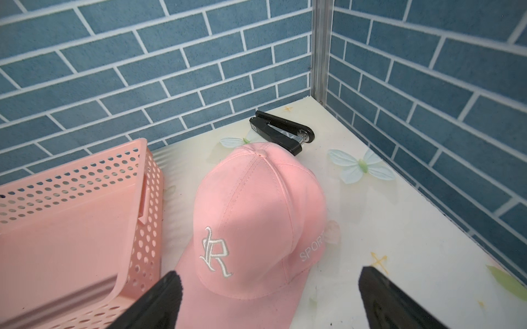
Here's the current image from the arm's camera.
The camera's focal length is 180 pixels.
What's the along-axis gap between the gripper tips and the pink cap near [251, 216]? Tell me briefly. 8.2 cm more.
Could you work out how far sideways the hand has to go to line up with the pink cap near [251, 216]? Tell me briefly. Should be 1.6 cm left.
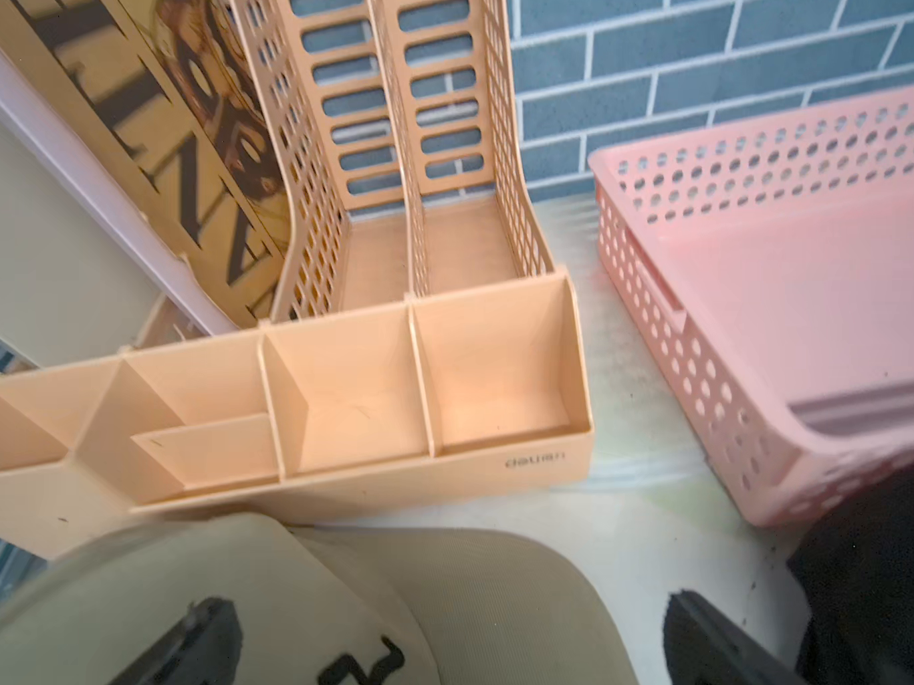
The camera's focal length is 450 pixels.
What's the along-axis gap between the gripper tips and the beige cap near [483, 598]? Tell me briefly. 7.5 cm more.
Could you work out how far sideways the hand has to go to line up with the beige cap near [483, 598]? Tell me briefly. Should be 1.5 cm right.
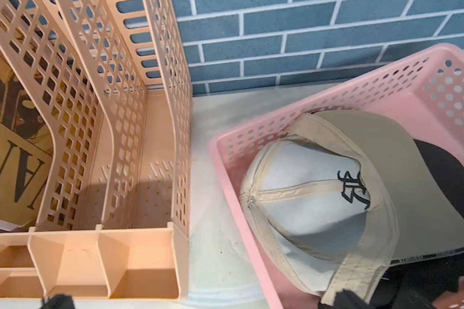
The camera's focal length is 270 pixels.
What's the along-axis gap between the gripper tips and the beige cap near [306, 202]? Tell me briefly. 18.7 cm more.
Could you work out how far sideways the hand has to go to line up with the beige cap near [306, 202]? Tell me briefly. Should be 12.0 cm right.
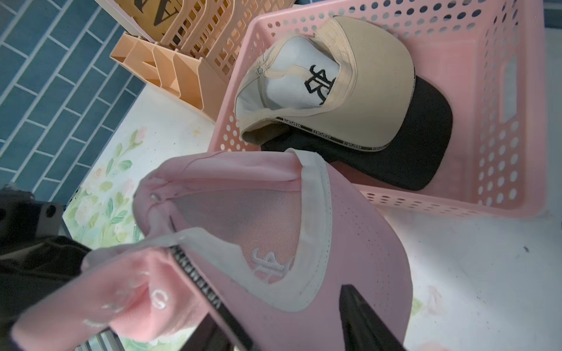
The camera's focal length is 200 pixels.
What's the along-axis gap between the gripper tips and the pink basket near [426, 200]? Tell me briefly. 9.7 cm more.
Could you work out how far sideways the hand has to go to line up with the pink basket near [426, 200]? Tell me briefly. Should be 13.3 cm right.
